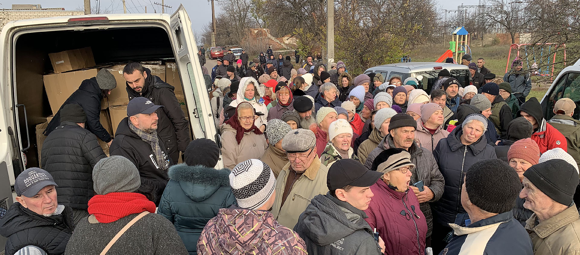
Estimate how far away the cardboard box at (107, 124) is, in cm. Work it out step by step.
Opposite edges: (105, 109), (111, 136)
Actual span ≈ 40.0 cm
Apparent span = √((111 − 105)² + (136 − 109)²) = 28 px
Focal length ≈ 380 px
Depth = focal length × actual span / apparent span = 380 × 40.0 / 28 = 542.9 cm
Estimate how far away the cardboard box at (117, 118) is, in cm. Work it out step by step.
Opposite edges: (112, 106), (114, 135)
Actual span ≈ 41.2 cm
Apparent span = √((114 − 112)² + (135 − 106)²) = 29 px
Depth = focal length × actual span / apparent span = 380 × 41.2 / 29 = 539.9 cm
